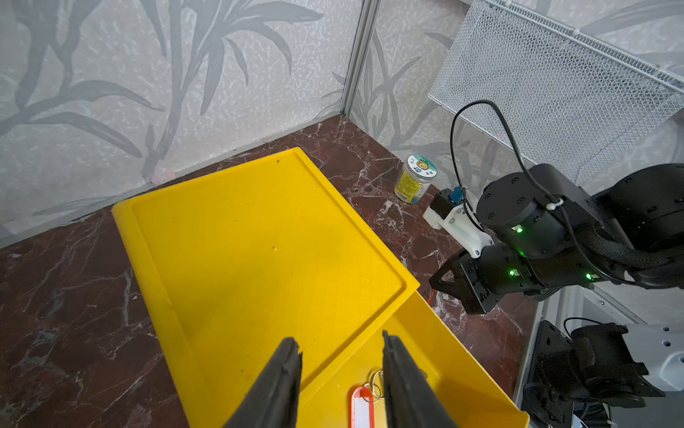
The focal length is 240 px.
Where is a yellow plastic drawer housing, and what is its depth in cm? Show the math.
Position in the image: (260, 262)
Opposite edges: (236, 166), (316, 390)
Apparent span = sqrt((316 - 236)**2 + (390 - 166)**2) = 238 px
True span ~ 20.5 cm
Depth = focal length * true span / apparent span = 240 * 20.5 / 238 = 20.7 cm
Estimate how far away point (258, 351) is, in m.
0.164
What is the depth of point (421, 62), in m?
0.637
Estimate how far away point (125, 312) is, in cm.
34.3
